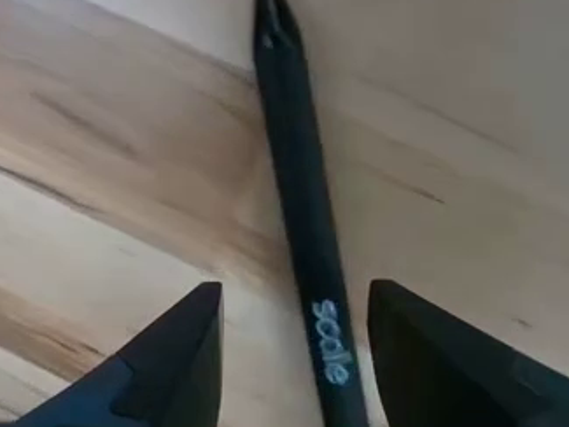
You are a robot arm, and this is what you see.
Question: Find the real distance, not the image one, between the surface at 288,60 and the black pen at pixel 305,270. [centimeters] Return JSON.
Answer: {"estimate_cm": 4.0}

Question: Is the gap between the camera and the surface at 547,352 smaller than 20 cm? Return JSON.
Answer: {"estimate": true}

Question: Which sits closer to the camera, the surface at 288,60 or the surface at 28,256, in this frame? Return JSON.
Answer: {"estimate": "surface at 288,60"}

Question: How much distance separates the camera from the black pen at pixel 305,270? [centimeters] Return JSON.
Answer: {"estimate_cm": 11.3}

